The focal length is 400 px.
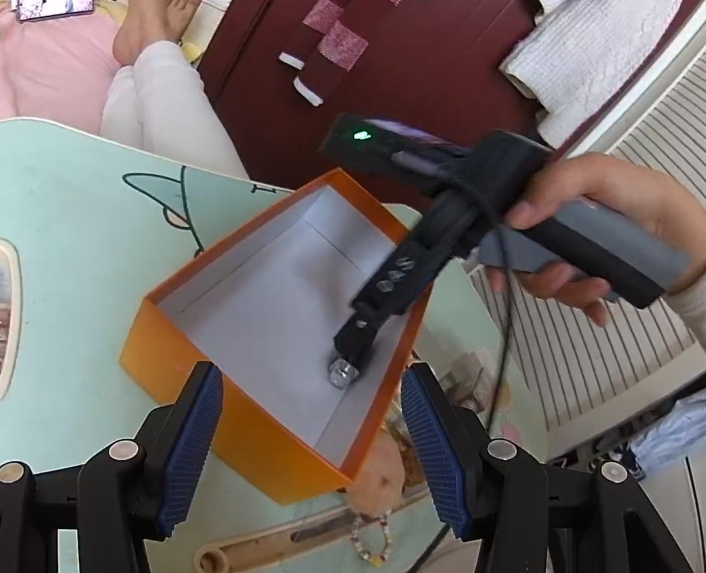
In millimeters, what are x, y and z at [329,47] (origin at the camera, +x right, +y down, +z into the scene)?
(-32, -413, 609)

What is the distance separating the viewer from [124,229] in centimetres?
24.4

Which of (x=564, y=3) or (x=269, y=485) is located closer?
(x=269, y=485)

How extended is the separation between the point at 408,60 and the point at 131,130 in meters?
0.556

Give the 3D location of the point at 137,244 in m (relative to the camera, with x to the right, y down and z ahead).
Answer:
(-0.145, -0.028, 0.245)

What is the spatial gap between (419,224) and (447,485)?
13.9 cm

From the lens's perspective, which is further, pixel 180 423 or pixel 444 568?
pixel 444 568

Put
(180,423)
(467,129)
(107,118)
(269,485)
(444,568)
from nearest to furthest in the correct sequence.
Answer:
(180,423)
(269,485)
(444,568)
(107,118)
(467,129)

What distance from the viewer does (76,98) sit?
16.01 inches

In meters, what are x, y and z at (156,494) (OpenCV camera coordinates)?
(-0.037, 0.041, 0.064)

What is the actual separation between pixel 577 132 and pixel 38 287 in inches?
39.28

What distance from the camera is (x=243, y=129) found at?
81.0 cm

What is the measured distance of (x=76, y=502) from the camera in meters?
0.057

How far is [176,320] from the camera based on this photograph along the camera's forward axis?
23.1 cm

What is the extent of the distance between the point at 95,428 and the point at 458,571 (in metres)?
0.260

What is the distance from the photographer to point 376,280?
0.673ft

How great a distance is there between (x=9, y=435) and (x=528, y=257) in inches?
10.90

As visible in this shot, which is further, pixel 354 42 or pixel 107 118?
pixel 354 42

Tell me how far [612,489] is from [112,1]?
2.977 ft

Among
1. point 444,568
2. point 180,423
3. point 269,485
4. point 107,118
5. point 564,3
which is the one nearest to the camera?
point 180,423

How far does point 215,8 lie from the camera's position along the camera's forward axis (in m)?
0.605

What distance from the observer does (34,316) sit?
16.9 centimetres

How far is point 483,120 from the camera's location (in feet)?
2.649
